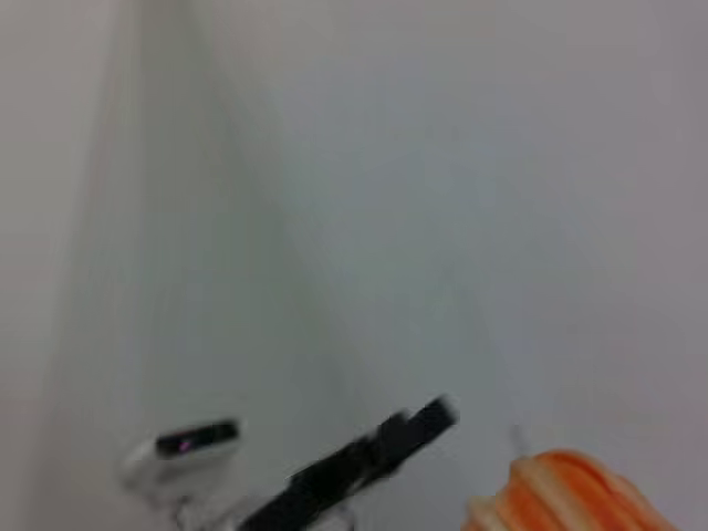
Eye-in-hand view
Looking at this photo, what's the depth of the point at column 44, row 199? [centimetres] approx. 73.0 cm
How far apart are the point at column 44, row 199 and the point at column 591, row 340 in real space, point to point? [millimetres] approx. 579 mm
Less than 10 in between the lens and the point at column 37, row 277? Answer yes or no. no
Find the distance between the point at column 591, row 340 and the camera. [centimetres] approx. 47.1 cm
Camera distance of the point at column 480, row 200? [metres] approx. 0.511 m
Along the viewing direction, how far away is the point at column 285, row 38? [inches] approx. 23.8 in
